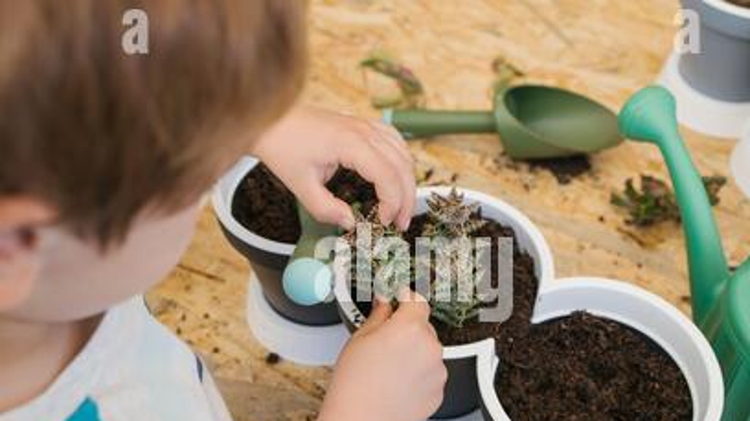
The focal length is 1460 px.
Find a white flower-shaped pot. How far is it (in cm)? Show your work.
Location: (458, 353)
Endpoints: (432, 418), (506, 204)
Size in pixels = √((506 − 432)² + (418 − 204)²) = 226 px
Physical size ≈ 15.1 cm
Depth = focal length × physical size / size in pixels = 1460 × 15.1 / 226 = 97.5 cm
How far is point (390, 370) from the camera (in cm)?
84.6
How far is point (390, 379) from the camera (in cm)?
84.5
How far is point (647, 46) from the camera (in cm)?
131.4
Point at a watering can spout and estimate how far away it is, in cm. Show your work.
Location: (688, 192)
Endpoints: (646, 89), (717, 298)
Size in pixels = √((717 − 646)² + (298 − 89)²) = 221 px
Physical size ≈ 15.4 cm
Depth = focal length × physical size / size in pixels = 1460 × 15.4 / 221 = 101.7 cm
